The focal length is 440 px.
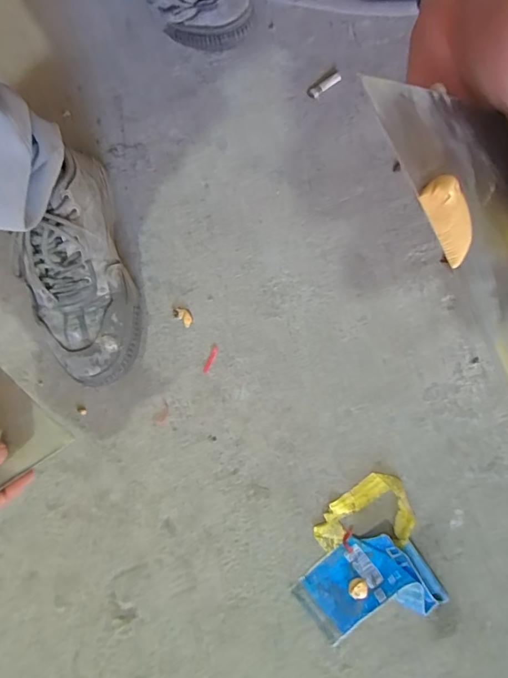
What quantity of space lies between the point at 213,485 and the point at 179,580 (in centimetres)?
9.4

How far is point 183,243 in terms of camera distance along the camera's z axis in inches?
19.53

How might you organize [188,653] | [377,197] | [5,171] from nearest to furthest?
[5,171], [188,653], [377,197]

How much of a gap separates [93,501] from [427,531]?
1.101 feet

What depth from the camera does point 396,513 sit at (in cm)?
43.6

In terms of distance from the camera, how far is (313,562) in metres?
0.43

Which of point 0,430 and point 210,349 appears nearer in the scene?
point 0,430

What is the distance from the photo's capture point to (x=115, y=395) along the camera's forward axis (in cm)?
47.3

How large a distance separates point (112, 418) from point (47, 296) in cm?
14.1

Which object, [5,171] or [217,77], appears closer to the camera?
[5,171]

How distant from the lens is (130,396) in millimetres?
473

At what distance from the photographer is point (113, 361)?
1.454 feet

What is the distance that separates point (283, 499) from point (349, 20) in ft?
1.81

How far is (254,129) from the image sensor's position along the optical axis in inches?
20.27

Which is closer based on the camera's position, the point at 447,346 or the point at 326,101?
the point at 447,346

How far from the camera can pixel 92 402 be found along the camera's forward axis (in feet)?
1.55

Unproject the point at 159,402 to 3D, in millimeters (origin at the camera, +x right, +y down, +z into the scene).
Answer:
(-100, 68, 470)

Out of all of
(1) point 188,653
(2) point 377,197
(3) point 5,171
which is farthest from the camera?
(2) point 377,197

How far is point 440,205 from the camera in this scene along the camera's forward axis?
129mm

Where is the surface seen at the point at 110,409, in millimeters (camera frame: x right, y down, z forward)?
(-154, 75, 471)

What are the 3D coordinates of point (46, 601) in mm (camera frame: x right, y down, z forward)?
(-203, 257, 432)

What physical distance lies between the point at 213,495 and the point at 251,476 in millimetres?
43

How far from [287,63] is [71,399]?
1.503 ft
